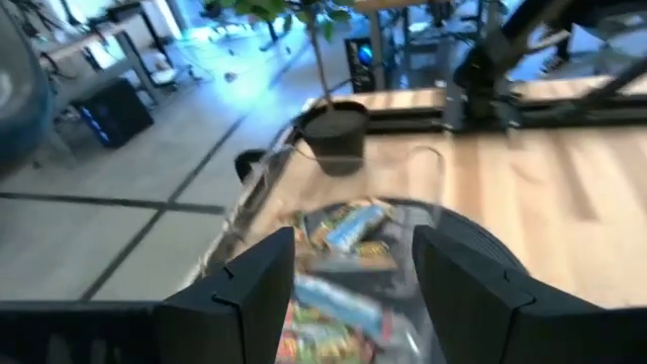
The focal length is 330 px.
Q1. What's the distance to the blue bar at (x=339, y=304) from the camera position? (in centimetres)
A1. 36.4

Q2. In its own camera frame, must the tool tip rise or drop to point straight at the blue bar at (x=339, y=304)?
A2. down

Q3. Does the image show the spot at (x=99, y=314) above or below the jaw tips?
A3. below

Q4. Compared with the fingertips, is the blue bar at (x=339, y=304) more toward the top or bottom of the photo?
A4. bottom

